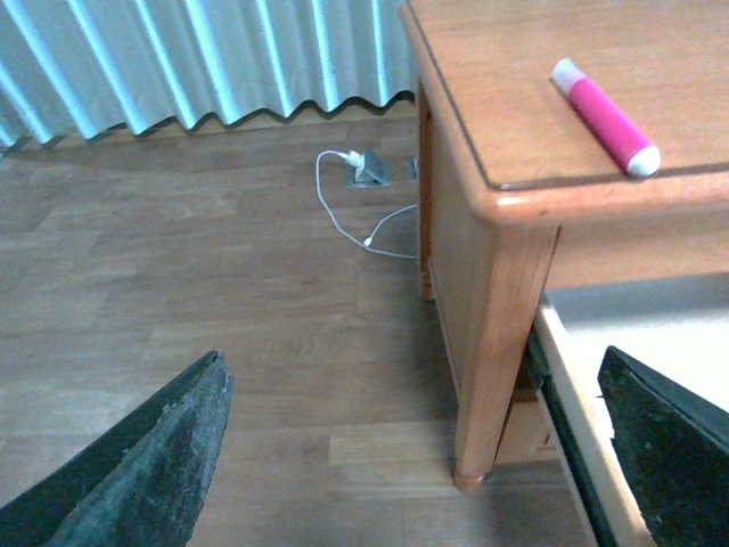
**Question:** If the drawer near (666, 321) slid sideways at a constant speed, which way, right or left, would get it out of the photo sooner?
**Answer:** right

**Question:** Is the drawer near (666, 321) most distant from the right or left edge of the photo?
**Answer:** left

